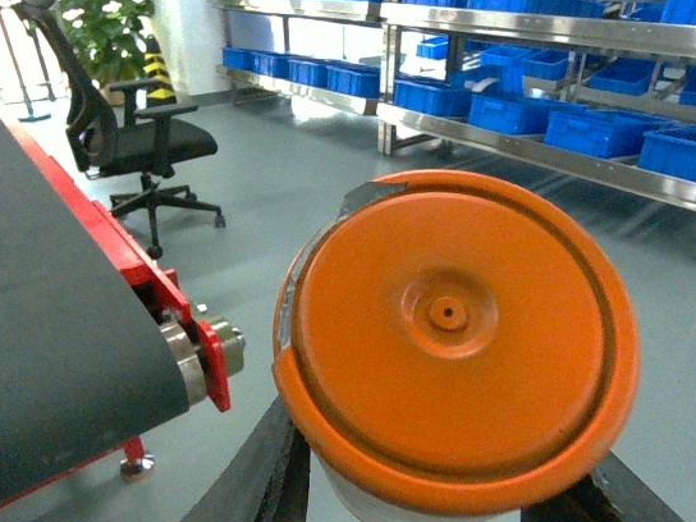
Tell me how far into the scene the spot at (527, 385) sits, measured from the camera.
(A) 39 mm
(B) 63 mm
(B)
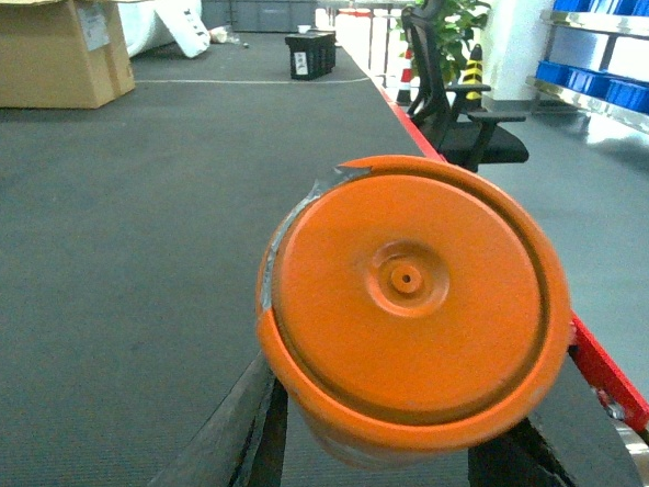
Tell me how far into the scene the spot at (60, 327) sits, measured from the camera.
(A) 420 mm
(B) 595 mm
(A)
